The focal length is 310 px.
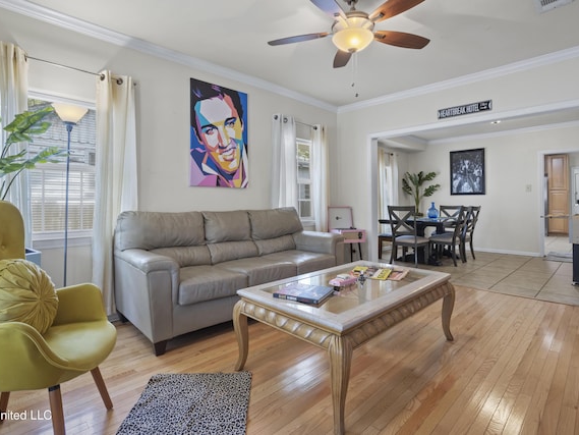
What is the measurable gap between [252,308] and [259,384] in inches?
17.6

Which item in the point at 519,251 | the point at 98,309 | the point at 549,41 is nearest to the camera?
the point at 98,309

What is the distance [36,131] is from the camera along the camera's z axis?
6.83 feet

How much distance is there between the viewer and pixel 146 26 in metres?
2.74

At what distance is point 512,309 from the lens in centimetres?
305

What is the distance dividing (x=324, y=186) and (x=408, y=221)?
1.52m

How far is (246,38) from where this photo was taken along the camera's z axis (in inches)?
116

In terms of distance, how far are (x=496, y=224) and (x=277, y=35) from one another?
19.4ft

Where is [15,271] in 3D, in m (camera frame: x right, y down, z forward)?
(-1.19, 0.23, 1.34)

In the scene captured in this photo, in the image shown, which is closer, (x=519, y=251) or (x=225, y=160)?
(x=225, y=160)

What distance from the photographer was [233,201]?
3.83 m

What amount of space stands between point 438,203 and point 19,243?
755cm

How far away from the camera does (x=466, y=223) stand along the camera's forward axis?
207 inches

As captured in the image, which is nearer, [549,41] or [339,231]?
[549,41]

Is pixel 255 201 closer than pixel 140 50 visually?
No

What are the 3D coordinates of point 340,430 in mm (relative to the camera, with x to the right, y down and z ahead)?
(225, 942, 1381)

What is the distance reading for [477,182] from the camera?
21.8 ft

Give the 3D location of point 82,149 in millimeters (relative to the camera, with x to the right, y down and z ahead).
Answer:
(-1835, -606, 2756)

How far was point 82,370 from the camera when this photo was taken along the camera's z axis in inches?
47.9

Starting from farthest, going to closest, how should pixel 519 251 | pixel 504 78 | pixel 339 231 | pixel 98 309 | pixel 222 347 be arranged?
pixel 519 251 → pixel 339 231 → pixel 504 78 → pixel 222 347 → pixel 98 309

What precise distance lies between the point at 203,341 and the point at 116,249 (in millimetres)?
1122

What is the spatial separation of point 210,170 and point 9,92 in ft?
5.79

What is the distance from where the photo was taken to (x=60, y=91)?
2590mm
